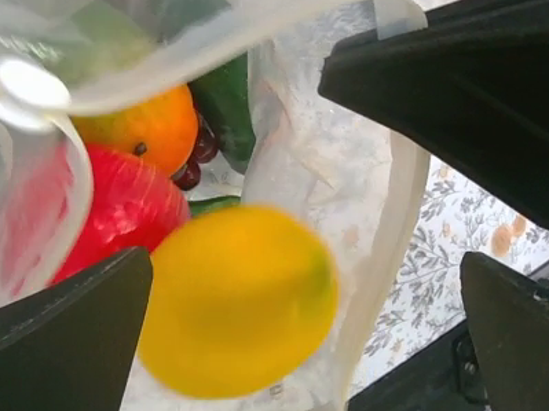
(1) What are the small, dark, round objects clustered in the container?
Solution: Most likely dark red grapes
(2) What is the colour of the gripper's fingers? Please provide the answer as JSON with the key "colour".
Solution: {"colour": "black"}
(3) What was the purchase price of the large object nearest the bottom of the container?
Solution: The price cannot be determined from the photo.
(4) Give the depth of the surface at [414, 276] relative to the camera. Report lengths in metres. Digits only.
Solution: 0.537
